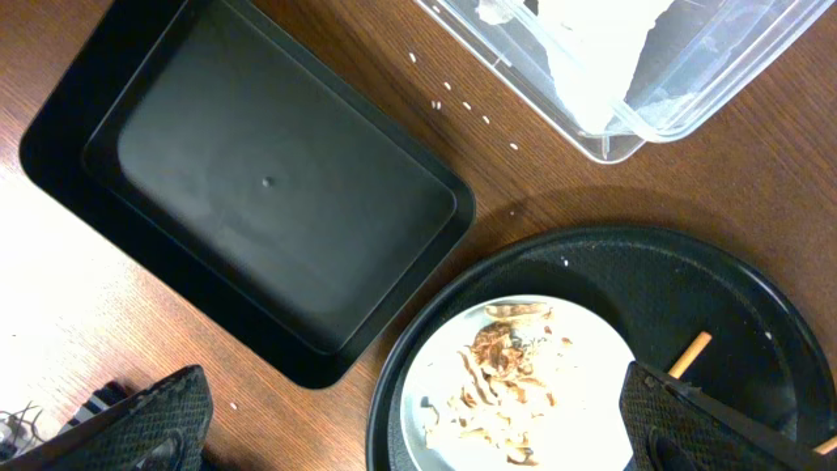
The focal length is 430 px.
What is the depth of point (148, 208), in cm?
32.9
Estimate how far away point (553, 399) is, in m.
0.337
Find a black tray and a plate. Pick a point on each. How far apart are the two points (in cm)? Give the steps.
Black tray: at (204, 143), depth ≈ 32.2 cm
Plate: at (585, 424), depth ≈ 34.1 cm
Gap across the image ≈ 37.1 cm
Depth gap = 34.1 - 32.2 = 1.9 cm
Distance = √(gap across the image² + depth gap²) = √(37.1² + 1.9²) = 37.1 cm
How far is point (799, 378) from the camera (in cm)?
33.2
